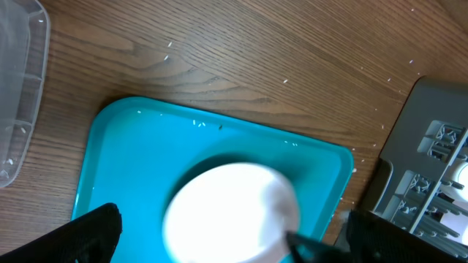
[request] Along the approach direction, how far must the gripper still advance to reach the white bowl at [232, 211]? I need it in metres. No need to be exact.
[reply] 0.19 metres in the pointing direction.
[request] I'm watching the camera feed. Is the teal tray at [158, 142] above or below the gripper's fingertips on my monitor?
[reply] In the photo, the teal tray at [158, 142] is above the gripper's fingertips.
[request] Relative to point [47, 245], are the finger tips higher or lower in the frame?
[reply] In the frame, the finger tips appear higher than point [47, 245].
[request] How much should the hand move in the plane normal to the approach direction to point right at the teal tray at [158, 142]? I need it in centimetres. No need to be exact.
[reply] It's 9 centimetres to the left and 6 centimetres down in the gripper's frame.
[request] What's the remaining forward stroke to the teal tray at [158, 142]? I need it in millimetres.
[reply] Roughly 180 millimetres ahead of the tips.
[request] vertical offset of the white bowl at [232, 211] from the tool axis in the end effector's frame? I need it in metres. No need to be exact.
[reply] Go 0.19 metres down.
